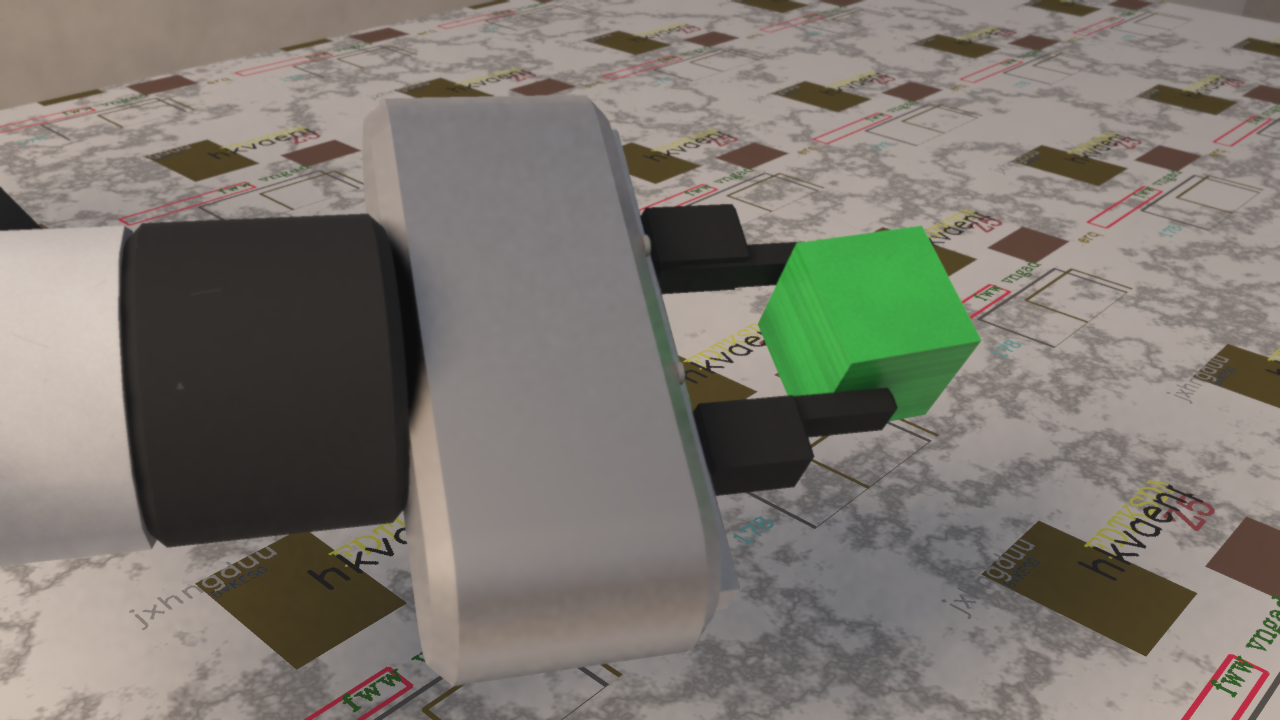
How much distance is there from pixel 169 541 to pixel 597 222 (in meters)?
0.111

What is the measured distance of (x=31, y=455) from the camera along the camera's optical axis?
22.4cm

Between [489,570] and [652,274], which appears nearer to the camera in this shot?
[489,570]

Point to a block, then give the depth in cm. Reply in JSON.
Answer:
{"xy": [868, 319], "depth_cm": 28.3}

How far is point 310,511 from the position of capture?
24.8cm

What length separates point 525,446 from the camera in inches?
9.56

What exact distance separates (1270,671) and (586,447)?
0.935ft

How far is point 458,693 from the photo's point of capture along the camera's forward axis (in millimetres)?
392

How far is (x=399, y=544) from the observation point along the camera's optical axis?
0.456 meters

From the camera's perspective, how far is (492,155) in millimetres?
281

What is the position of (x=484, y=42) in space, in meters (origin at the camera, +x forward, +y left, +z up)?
(1.031, 0.128, 0.262)

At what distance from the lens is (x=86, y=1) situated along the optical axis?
3.975ft

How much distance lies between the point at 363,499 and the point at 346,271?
0.149 feet

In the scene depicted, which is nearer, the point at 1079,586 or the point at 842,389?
the point at 842,389

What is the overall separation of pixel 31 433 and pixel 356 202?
0.523 m

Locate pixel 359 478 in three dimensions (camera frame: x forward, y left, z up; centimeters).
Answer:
(24.4, 5.5, -2.3)

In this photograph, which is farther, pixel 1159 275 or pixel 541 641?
pixel 1159 275

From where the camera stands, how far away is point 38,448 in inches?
8.82
